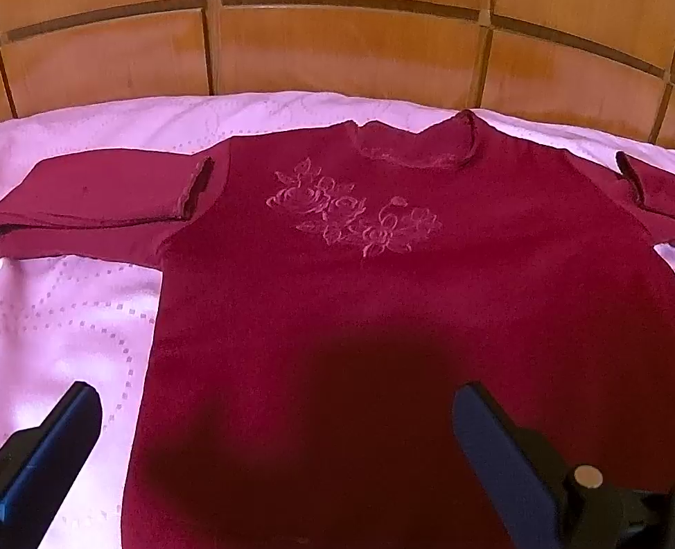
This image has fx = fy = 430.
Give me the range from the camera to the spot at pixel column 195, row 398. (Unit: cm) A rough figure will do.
Its depth is about 20 cm.

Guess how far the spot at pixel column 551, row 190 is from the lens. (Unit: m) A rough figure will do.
It's roughly 0.38 m from the lens.

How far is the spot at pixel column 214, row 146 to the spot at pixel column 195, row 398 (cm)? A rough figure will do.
Close to 27 cm.

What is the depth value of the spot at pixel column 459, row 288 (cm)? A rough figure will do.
28 cm from the camera.

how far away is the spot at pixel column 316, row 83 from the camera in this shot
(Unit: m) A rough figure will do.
Its depth is about 0.57 m.

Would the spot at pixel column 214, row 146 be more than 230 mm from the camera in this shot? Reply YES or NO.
YES.

